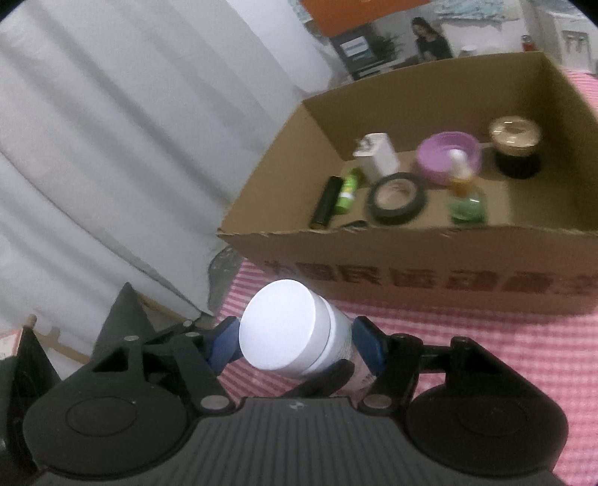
what's the real distance the point at <185, 151> to the green dropper bottle at <464, 202>
[millimeters] Answer in JSON. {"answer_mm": 1186}
what's the real distance the cardboard box at <430, 257> to the white-capped bottle at <299, 332>
[millimeters] Answer in JSON. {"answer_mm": 83}
what's the real distance the point at <310, 276> to the point at <361, 25>
[millimeters] Answer in JSON. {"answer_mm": 990}
what's the real distance the tape roll at <396, 199> to the pink checked tablecloth at <486, 337>
[millimeters] Answer in JSON. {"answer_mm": 169}
